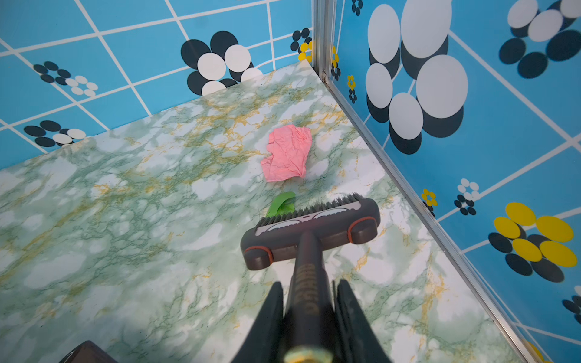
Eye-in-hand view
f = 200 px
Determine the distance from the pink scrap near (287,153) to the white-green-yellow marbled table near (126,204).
29.7 centimetres
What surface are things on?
They are on a pale surface with a green and yellow marbled pattern.
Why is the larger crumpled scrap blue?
It isn't blue; it's pink.
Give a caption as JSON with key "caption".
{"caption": "A dark bristled tool near pink and green scraps on a marbled surface, with blue patterned walls behind"}
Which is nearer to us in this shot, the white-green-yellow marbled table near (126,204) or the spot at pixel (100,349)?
the spot at pixel (100,349)
